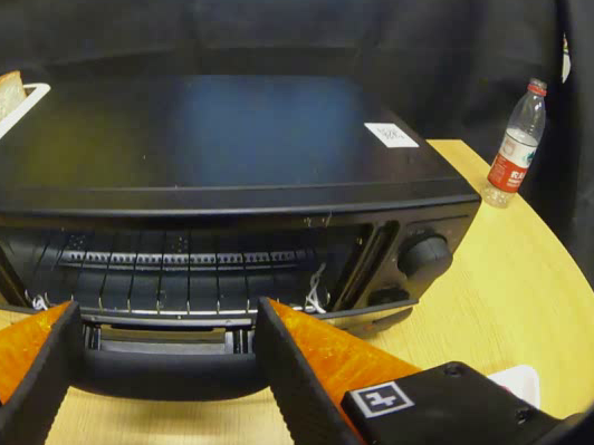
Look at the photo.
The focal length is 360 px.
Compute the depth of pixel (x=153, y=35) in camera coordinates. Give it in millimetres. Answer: Maybe 464 mm.
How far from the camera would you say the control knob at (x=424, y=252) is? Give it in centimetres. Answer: The camera is 21.4 cm from the control knob at (x=424, y=252).
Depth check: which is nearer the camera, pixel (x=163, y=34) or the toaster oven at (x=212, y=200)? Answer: The closer one is the toaster oven at (x=212, y=200).
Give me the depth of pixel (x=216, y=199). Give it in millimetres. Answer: Around 169 mm.
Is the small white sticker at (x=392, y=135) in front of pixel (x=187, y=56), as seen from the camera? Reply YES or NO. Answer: YES
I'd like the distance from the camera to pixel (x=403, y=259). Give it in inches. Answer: It's roughly 8.7 in from the lens.
